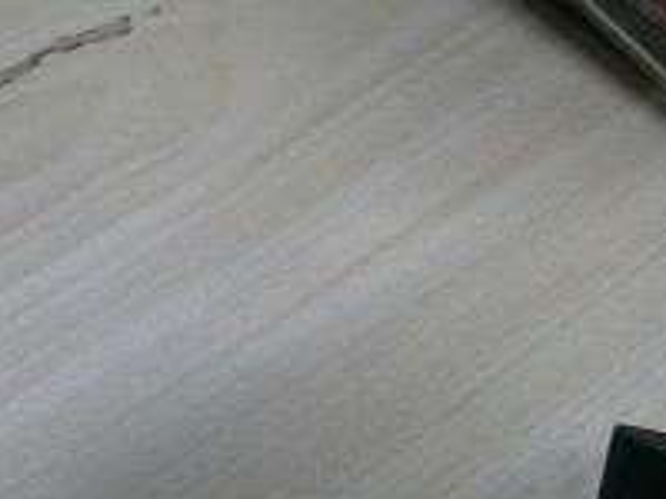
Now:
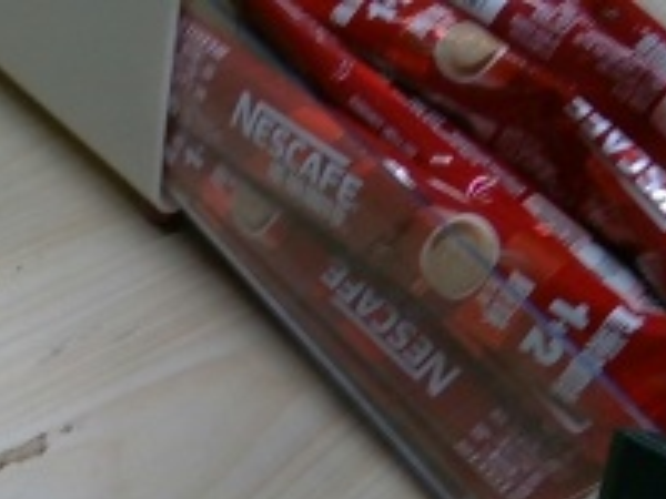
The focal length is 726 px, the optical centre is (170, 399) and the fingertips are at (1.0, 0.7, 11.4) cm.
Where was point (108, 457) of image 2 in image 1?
[206, 38]
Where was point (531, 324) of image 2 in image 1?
out of view
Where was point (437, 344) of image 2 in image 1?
out of view
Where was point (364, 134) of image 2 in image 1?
out of view
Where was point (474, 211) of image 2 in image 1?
out of view
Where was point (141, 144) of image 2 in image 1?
out of view
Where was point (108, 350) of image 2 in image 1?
out of view
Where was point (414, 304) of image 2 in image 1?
out of view
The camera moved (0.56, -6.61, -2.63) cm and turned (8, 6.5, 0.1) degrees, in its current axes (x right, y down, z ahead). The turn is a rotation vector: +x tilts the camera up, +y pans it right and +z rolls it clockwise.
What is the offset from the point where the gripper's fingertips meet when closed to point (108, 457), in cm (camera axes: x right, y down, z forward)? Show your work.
Same point in image 1: (206, 38)
Lens distortion: small
With the camera's turn undone = (206, 38) rotated by (-8, -6.5, -0.1) degrees = (123, 157)
Shift in y = 157 − 457 = -300 px
Pixels from centre = 157 − 399 = -242 px
Depth = (focal length × move down − pixels from centre × move ahead) / shift = (726 × (-6.61) − (-242) × (-2.63)) / (-300) = (-4798.86 − 636.46) / (-300) = -5435.32 / (-300) = 18.1 cm
Right of the camera = (x − centre x) × depth / focal length = (108 − 170) × 18.1 / 726 = -1.5 cm
Down from the camera = (y − centre y) × depth / focal length = (457 − 399) × 18.1 / 726 = 1.4 cm
From the fingertips = (right, down, depth) − fingertips = (-1.5, 1.4, 18.1) − (1.0, 0.7, 11.4) = (-2.5, 0.7, 6.7) cm
Is that point where the fingertips would close? no
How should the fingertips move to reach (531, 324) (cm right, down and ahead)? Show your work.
Same point in image 1: out of view, so can't triangulate
Estimated depth ≈ 13.3 cm
Right of the camera = (x − centre x) × depth / focal length = (531 − 170) × 13.3 / 726 = 6.6 cm
Down from the camera = (y − centre y) × depth / focal length = (324 − 399) × 13.3 / 726 = -1.4 cm
From the fingertips = (right, down, depth) − fingertips = (6.6, -1.4, 13.3) − (1.0, 0.7, 11.4) = (5.6, -2.1, 1.9) cm
Is that point where the fingertips would close? no
